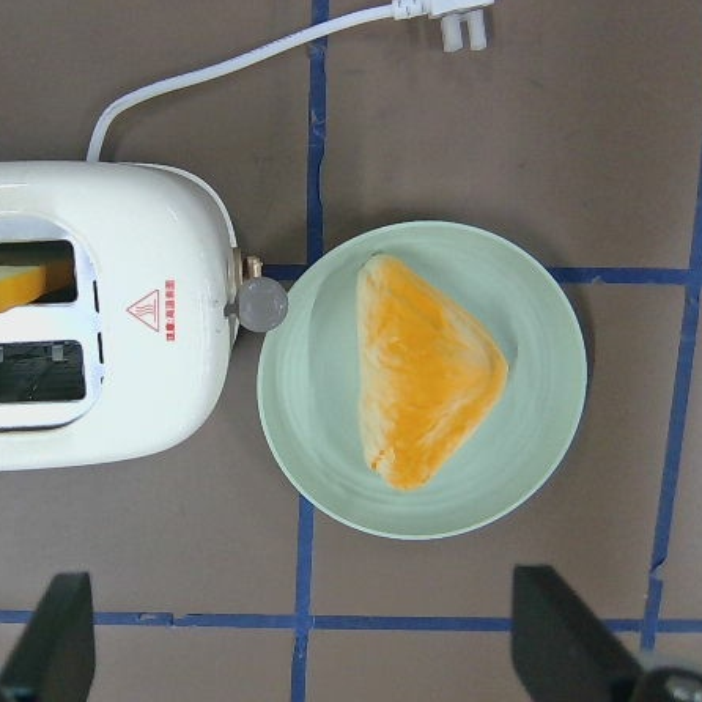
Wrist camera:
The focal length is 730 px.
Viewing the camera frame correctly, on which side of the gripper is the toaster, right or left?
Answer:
left
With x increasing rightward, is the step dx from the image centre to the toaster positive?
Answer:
no
